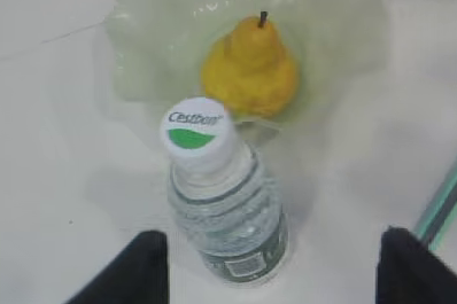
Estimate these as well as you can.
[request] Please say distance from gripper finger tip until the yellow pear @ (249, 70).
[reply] 28.9 centimetres
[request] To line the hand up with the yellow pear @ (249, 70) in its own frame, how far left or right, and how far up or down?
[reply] 1.3 centimetres to the left; 3.7 centimetres down
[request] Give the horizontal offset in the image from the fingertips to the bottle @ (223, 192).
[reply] 2.1 centimetres to the left
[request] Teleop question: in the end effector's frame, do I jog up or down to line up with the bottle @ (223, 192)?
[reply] down
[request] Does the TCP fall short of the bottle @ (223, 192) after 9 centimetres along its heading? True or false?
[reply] true
